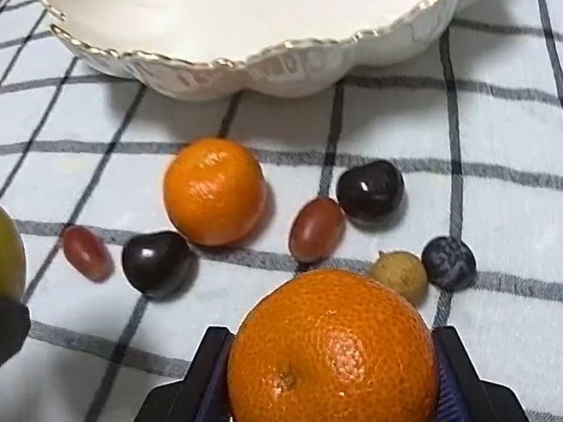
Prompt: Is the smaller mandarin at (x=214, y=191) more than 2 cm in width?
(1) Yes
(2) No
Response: 1

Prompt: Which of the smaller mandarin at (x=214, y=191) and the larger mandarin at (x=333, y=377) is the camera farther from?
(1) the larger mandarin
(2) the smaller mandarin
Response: 2

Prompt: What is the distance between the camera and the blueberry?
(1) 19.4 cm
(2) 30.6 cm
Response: 1

